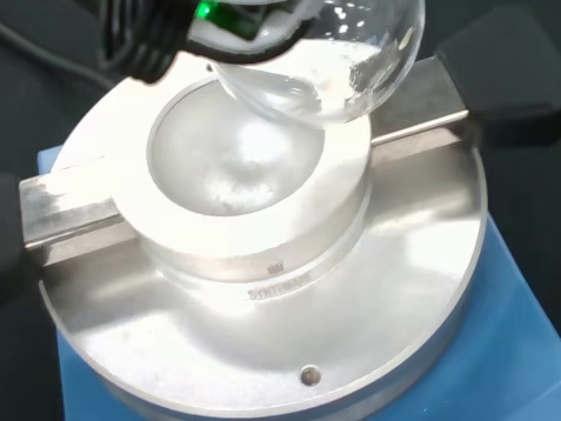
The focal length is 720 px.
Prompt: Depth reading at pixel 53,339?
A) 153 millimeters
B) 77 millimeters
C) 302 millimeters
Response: C

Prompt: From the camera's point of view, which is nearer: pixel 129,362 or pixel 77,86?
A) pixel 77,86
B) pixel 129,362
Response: B

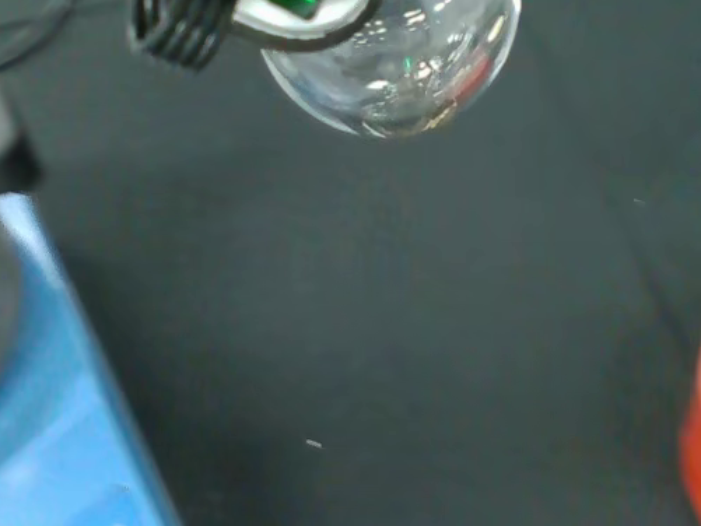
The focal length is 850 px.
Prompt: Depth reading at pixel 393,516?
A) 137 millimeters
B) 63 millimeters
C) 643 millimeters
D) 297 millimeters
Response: D

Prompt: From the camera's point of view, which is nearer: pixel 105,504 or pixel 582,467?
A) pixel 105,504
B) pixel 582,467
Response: A

